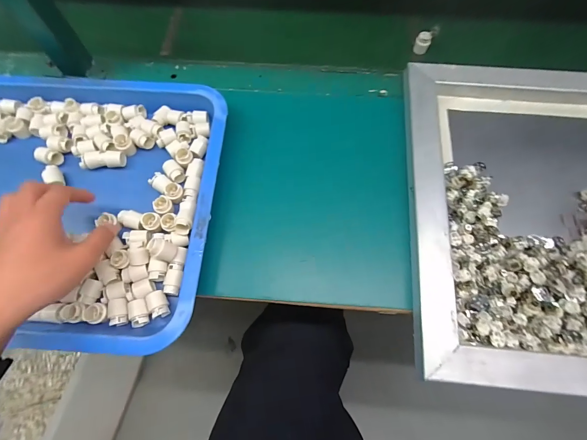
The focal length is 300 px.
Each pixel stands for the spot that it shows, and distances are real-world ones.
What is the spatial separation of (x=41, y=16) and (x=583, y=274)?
2.309 feet

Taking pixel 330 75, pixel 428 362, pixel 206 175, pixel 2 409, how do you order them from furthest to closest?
pixel 2 409
pixel 330 75
pixel 206 175
pixel 428 362

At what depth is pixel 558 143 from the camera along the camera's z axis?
0.396 m

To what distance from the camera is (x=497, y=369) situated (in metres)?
0.289

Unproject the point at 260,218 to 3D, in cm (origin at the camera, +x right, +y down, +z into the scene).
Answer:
(-5.3, -0.3, 48.4)

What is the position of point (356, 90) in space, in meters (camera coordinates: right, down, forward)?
(0.094, -0.194, 0.446)

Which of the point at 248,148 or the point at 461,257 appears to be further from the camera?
the point at 248,148

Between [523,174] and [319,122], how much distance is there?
31.0 cm

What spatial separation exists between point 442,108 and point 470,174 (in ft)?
0.395

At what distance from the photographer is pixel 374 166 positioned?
0.431 m

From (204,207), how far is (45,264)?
0.151m

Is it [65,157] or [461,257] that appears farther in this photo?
[65,157]

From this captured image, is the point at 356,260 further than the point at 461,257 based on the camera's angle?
Yes

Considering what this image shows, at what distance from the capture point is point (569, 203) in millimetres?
383

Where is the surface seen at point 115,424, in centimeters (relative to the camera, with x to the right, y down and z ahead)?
(-53.5, 61.7, 89.8)

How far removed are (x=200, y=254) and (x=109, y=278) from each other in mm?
109

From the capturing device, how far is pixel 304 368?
430 millimetres

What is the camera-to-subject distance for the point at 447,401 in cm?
88.8

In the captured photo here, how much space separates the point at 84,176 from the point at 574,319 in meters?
0.596

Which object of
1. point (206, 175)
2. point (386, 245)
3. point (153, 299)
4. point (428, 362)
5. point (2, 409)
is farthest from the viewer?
point (2, 409)

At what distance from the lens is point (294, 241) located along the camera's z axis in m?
0.480

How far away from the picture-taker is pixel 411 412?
927mm

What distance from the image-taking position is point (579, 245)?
13.76 inches
